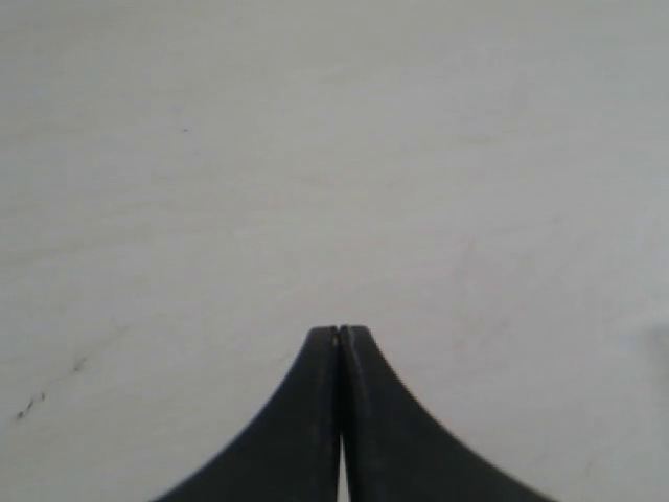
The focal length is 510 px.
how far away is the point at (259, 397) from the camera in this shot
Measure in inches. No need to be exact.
roughly 9 in
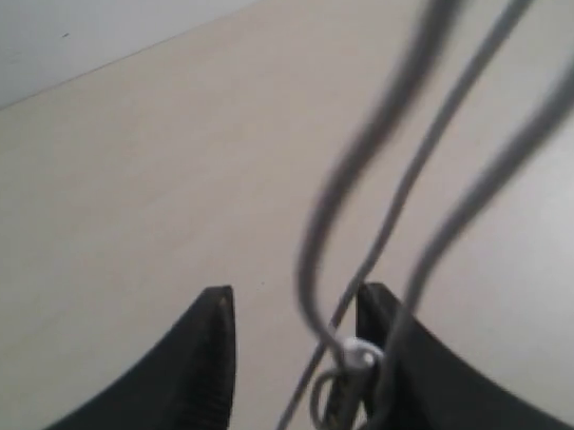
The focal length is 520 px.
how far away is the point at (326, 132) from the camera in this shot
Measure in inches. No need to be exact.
roughly 17 in
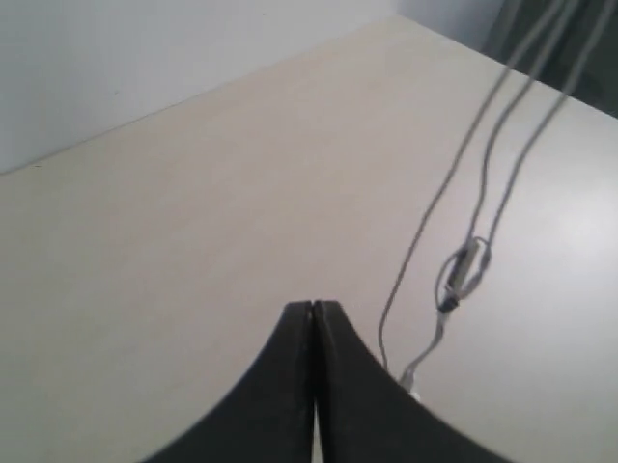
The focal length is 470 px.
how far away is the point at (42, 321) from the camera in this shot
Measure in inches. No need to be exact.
roughly 14 in
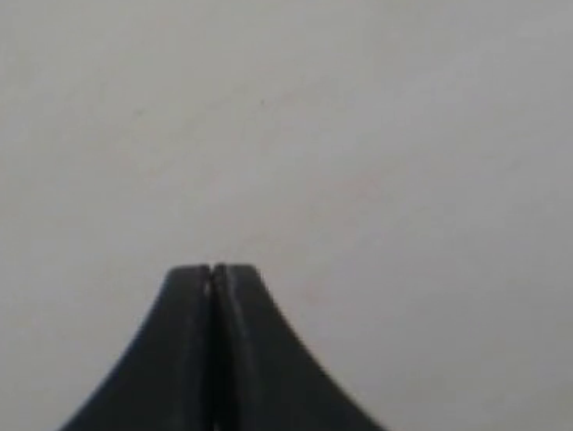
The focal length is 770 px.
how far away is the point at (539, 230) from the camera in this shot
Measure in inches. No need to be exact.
roughly 9 in
